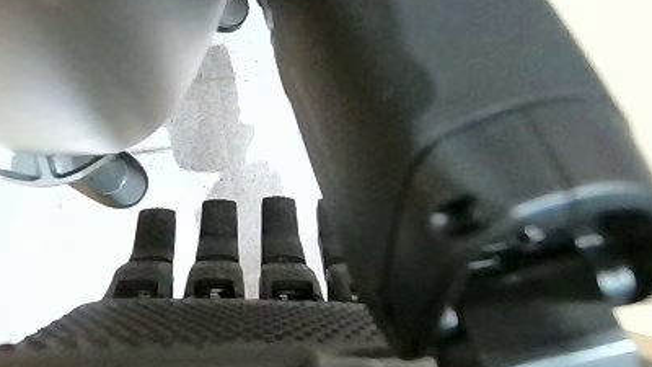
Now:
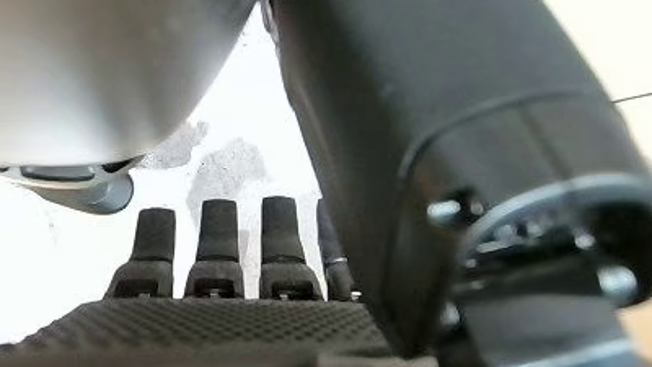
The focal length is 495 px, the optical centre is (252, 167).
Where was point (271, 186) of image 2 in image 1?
hidden
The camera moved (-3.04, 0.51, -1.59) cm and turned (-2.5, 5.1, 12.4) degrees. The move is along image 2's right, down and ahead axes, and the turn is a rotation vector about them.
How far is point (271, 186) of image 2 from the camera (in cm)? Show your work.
Match in image 1: hidden, so can't triangulate
Depth by eye: about 62.5 cm
